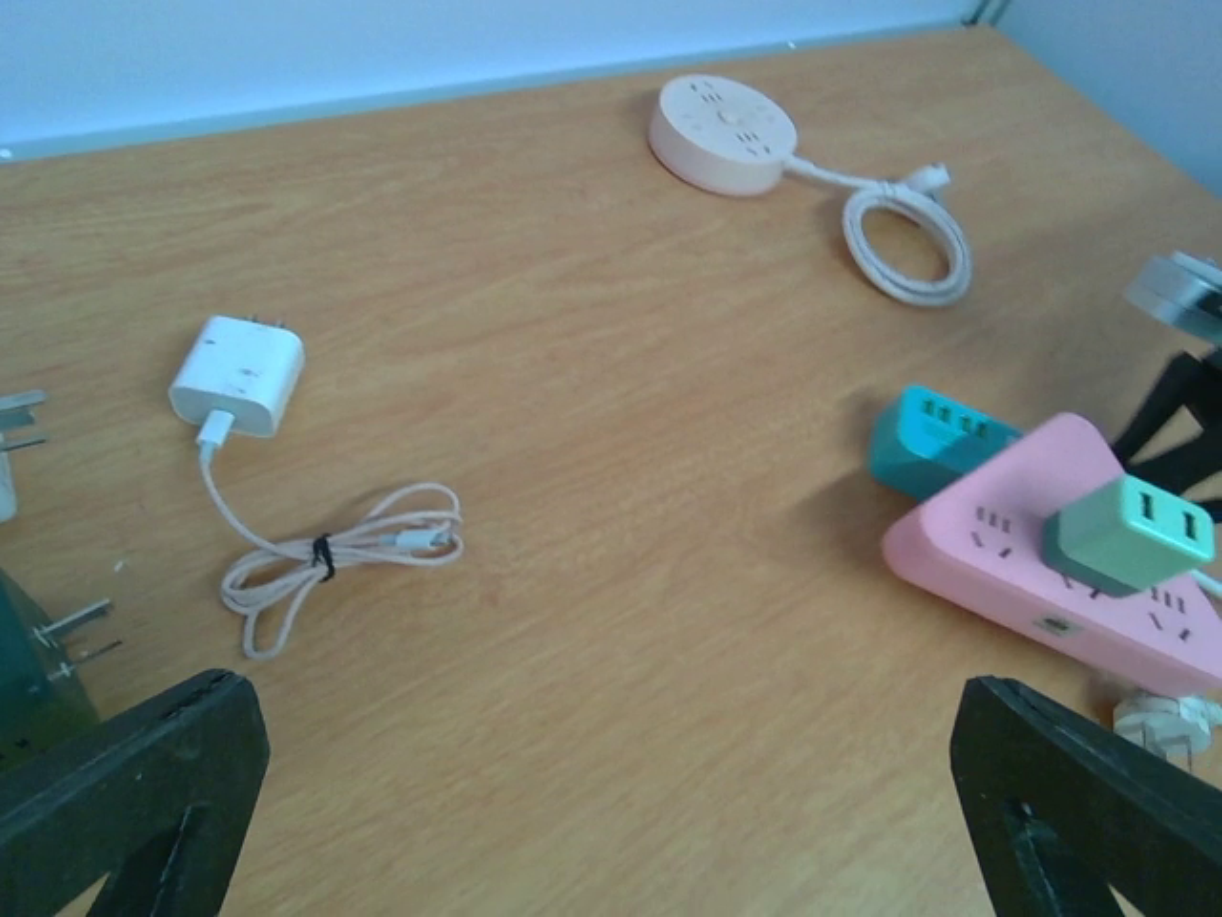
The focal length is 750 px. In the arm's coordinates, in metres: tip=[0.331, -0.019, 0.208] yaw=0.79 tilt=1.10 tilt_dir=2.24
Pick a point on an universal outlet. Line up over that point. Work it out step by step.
Universal outlet: at (965, 545)
Going straight down, the gripper lands at: (481, 889)
Offset right in the picture ≈ 0.182 m
Offset up in the picture ≈ 0.126 m
Picture right, in the arm's axes = (cos(yaw), sin(yaw)) = (cos(0.79), sin(0.79)) = (0.704, 0.710)
Picture up, in the arm's axes = (-sin(yaw), cos(yaw)) = (-0.710, 0.704)
Move = offset right × picture right + offset up × picture up = 0.182 × (0.704, 0.710) + 0.126 × (-0.710, 0.704) = (0.039, 0.218) m
Goal = tip + move = (0.331, -0.019) + (0.039, 0.218) = (0.370, 0.199) m
Length of the move = √(0.039² + 0.218²) = 0.221 m
Lined up before the move (within 0.02 m)? 0.221 ≥ 0.02, so no
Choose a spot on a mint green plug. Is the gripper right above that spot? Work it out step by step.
Mint green plug: at (1131, 535)
Going straight down, the gripper lands at: (481, 889)
Offset right in the picture ≈ 0.220 m
Offset up in the picture ≈ 0.111 m
Picture right, in the arm's axes = (cos(yaw), sin(yaw)) = (cos(0.79), sin(0.79)) = (0.704, 0.710)
Picture up, in the arm's axes = (-sin(yaw), cos(yaw)) = (-0.710, 0.704)
Move = offset right × picture right + offset up × picture up = 0.220 × (0.704, 0.710) + 0.111 × (-0.710, 0.704) = (0.076, 0.234) m
Goal = tip + move = (0.331, -0.019) + (0.076, 0.234) = (0.407, 0.215) m
Length of the move = √(0.076² + 0.234²) = 0.246 m
Lined up (within 0.02 m)? 0.246 ≥ 0.02, so no
